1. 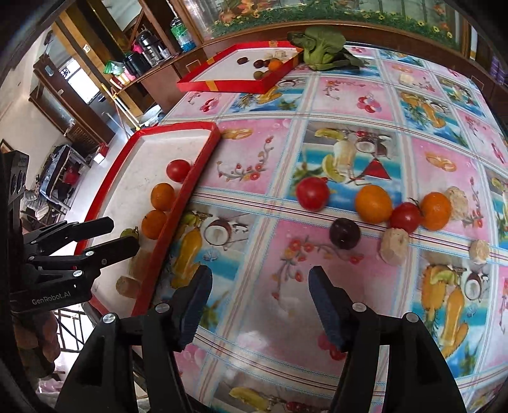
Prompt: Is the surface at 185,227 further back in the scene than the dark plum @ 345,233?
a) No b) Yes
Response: b

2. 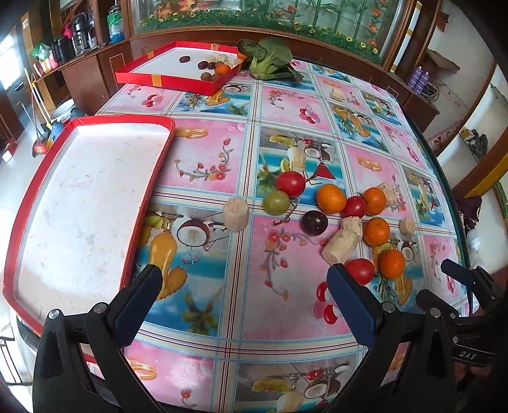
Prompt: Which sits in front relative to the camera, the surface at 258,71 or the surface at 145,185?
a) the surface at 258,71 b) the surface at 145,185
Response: b

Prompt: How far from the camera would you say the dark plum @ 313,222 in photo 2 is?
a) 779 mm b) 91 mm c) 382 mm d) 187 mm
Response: d

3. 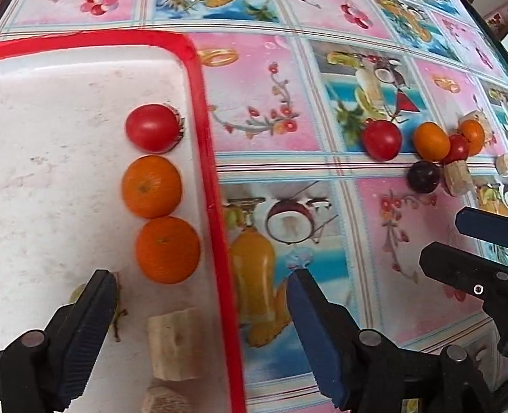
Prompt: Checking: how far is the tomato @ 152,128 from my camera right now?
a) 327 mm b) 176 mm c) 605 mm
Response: b

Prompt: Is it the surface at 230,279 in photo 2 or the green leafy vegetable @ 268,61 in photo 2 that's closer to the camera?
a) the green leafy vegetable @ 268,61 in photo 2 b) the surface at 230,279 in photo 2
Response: b

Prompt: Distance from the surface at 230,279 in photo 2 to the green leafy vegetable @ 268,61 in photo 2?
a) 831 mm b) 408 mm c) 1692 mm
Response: b

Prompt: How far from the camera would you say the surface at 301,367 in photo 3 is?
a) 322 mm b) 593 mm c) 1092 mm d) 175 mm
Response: d

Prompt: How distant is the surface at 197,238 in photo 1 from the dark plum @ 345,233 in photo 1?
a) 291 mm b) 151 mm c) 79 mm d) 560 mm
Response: b

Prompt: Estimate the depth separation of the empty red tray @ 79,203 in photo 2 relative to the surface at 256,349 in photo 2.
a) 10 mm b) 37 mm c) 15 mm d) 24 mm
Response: b

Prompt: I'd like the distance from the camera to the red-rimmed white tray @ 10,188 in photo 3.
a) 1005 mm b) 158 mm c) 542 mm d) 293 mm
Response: b

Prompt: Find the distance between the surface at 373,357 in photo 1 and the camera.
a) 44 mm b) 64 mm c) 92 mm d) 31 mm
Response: a

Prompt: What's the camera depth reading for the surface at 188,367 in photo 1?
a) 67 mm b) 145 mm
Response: b

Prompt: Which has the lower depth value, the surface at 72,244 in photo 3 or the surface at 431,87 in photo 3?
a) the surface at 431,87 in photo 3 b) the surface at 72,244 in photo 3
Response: b

